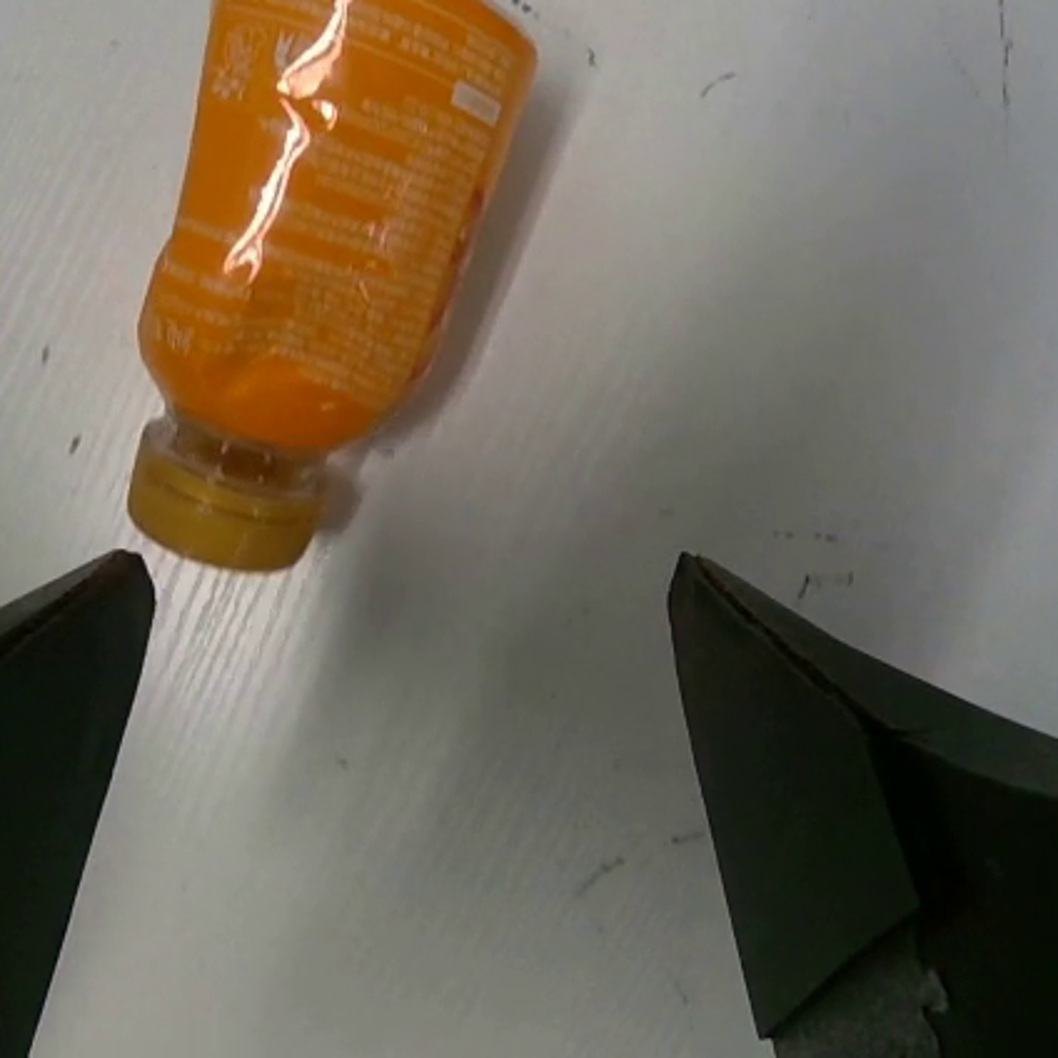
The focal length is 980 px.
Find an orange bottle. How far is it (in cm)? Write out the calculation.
Location: (365, 86)
Edges: (175, 227), (453, 288)
Span in pixels = √((453 − 175)² + (288 − 227)²) = 285 px
Physical span ≈ 5.1 cm
Distance from the camera = focal length × physical span / span in pixels = 980 × 5.1 / 285 = 17.5 cm
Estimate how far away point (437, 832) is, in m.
0.234
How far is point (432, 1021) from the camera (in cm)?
23.7
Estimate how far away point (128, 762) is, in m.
0.236
